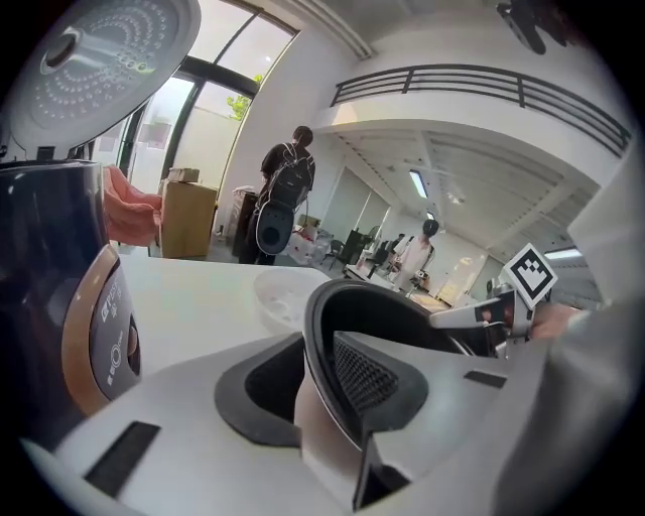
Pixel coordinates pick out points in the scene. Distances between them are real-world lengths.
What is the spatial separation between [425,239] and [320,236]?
218.9cm

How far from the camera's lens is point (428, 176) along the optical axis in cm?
256.1

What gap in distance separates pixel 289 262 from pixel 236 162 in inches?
77.29

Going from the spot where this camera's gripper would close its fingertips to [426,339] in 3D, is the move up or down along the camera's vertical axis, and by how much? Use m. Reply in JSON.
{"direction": "down", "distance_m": 0.059}

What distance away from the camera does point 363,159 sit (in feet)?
11.35

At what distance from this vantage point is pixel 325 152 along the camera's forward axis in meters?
2.98

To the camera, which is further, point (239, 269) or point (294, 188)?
point (294, 188)

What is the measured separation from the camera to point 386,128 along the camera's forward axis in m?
1.60

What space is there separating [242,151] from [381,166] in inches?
123.35

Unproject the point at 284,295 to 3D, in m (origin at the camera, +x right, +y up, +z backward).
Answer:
(-0.090, -0.098, -0.388)

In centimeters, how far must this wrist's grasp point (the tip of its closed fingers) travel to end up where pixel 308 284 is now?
32.8

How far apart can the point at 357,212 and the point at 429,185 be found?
7.112 feet

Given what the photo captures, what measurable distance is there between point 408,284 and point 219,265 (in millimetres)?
2027

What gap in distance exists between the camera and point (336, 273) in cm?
343.9

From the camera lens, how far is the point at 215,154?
2018 millimetres

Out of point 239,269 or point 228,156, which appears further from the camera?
point 228,156

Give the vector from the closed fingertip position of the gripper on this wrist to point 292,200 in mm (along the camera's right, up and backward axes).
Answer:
(-240, 571, -1179)

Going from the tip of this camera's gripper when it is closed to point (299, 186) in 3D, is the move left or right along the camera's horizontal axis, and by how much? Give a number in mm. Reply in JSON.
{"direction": "left", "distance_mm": 178}

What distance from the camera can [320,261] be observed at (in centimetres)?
373.5

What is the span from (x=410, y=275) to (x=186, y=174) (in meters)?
2.69

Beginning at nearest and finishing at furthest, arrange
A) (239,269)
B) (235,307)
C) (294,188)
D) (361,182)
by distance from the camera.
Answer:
(235,307)
(239,269)
(294,188)
(361,182)

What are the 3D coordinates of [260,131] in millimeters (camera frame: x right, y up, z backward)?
(-1017, 2212, -2103)

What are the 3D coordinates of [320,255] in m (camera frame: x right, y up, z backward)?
(0.045, 0.069, -3.629)

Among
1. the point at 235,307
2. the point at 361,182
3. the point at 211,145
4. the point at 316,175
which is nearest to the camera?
the point at 235,307

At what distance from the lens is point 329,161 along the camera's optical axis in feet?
10.34

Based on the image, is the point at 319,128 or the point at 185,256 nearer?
the point at 185,256

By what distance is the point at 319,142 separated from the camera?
9.149ft
